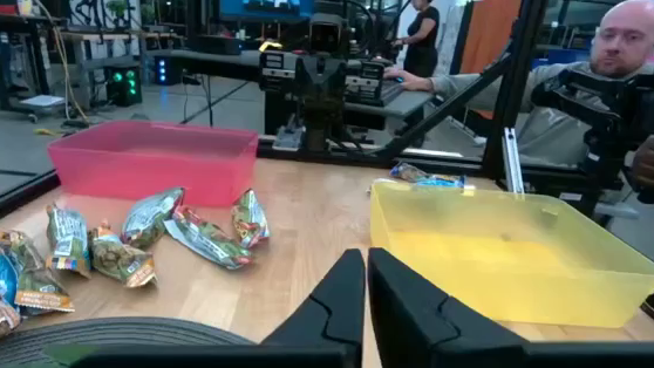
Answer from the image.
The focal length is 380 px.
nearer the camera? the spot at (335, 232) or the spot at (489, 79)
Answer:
The spot at (335, 232).
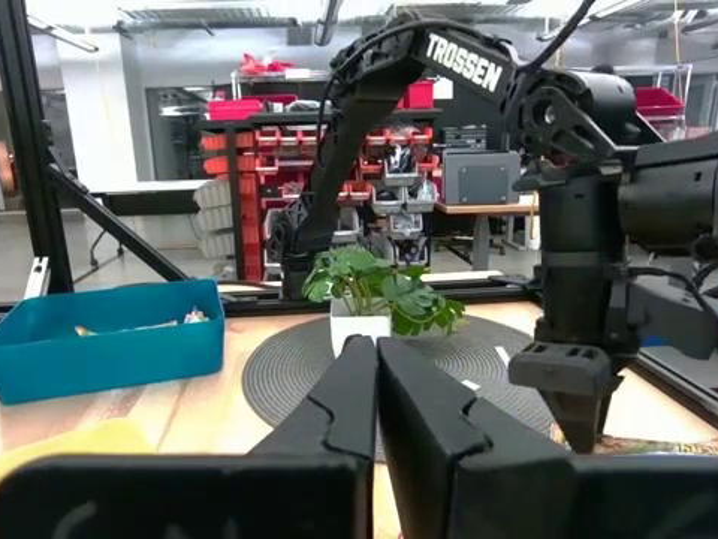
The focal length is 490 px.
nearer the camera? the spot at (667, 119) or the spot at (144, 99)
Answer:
The spot at (667, 119).
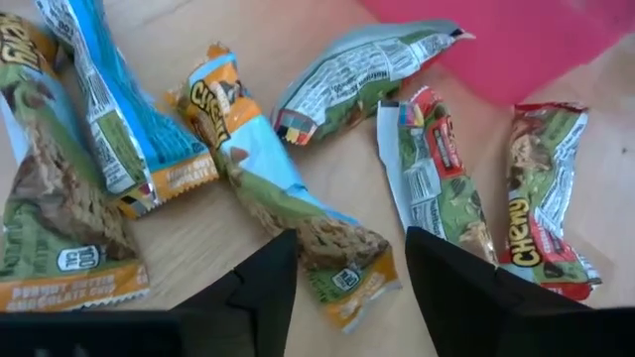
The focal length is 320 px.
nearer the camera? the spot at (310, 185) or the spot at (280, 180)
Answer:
The spot at (280, 180).
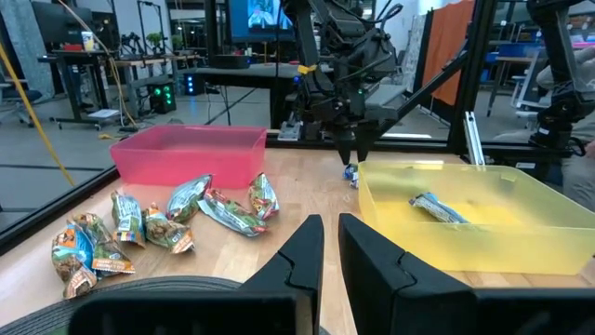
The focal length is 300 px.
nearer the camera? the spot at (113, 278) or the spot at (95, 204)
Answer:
The spot at (113, 278).
